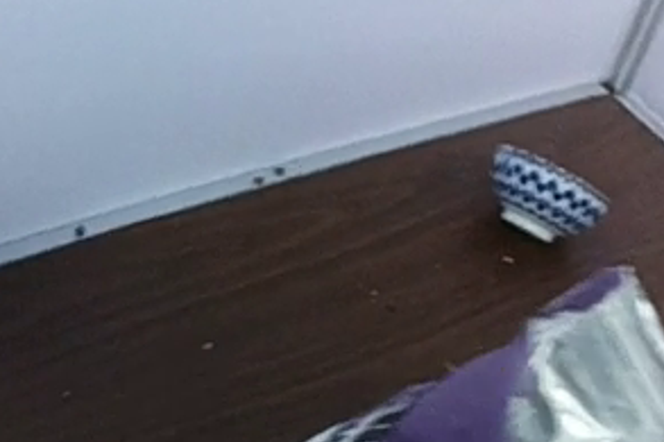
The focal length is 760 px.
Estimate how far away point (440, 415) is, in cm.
20.0
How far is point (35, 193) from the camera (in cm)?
58.9
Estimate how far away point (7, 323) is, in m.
0.542
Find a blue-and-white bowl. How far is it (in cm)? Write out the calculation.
Position in the image: (545, 200)
Edge pixels: (492, 174), (593, 224)
Size in pixels = sqrt((593 - 492)^2 + (224 - 174)^2) = 113 px
True size ≈ 10.0 cm
Depth = focal length * true size / size in pixels = 760 * 10.0 / 113 = 67.3 cm
